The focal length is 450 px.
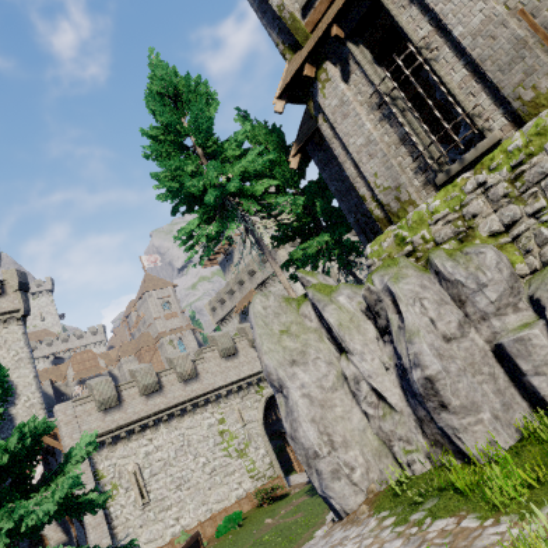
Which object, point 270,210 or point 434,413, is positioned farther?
point 270,210

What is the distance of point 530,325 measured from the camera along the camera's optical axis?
28.1ft

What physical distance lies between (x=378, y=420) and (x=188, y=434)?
78.2 ft

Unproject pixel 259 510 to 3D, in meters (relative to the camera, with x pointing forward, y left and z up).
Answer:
(30.30, 1.10, -15.41)

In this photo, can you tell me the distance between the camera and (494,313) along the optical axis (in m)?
9.08

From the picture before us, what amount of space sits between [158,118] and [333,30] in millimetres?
8003

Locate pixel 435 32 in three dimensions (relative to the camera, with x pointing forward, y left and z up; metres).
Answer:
(10.80, -3.86, 5.84)

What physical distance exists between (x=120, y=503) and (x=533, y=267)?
88.6 feet

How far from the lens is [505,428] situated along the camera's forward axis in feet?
28.0

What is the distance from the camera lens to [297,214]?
20407 millimetres

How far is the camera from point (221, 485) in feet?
103

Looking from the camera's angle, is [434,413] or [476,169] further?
[476,169]

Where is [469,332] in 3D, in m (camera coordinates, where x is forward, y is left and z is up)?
(9.31, -3.83, -1.12)

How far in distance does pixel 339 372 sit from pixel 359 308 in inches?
70.5

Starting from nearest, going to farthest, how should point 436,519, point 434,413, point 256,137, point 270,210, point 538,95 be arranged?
point 436,519
point 434,413
point 538,95
point 270,210
point 256,137

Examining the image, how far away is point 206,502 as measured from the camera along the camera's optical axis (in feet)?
99.0

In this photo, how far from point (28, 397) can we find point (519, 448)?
1329 inches

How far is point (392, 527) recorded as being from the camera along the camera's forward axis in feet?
25.5

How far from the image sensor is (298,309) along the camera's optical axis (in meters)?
14.5

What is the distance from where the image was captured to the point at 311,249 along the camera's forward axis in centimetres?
1901

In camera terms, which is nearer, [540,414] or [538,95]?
[540,414]

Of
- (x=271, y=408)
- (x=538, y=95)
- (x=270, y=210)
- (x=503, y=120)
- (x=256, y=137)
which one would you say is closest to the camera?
(x=538, y=95)

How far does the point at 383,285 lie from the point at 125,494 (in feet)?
80.8
